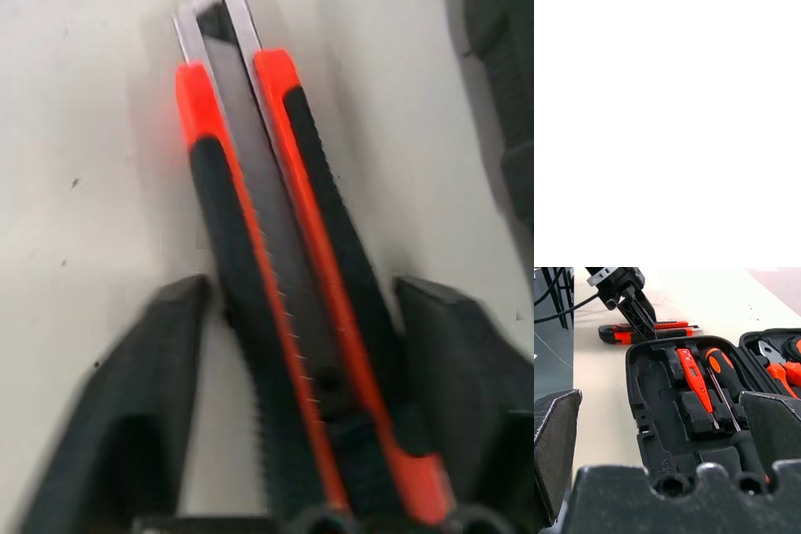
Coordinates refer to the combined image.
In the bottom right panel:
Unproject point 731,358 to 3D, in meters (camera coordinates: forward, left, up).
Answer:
(0.325, -0.079, 0.052)

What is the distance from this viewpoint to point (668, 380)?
31.0 cm

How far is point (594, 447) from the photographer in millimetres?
247

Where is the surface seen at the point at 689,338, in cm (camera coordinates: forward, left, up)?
(33.7, -2.8, 8.0)

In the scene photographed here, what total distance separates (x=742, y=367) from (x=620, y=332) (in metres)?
0.166

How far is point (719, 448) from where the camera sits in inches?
9.28

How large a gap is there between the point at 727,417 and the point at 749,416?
0.156m

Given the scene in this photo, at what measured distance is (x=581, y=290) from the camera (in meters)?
0.479

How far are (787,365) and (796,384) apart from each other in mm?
26

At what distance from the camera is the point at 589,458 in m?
0.239

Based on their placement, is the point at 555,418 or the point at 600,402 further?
the point at 600,402

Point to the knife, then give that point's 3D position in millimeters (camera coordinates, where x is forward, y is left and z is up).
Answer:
[663,325], at (381, 5, 111)

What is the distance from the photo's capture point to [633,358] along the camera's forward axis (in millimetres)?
311

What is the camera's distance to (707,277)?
0.562 meters

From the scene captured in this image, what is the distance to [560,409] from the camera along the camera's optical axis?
75 millimetres

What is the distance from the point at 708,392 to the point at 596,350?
0.172m

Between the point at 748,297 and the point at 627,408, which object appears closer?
the point at 627,408

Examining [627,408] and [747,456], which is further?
[627,408]
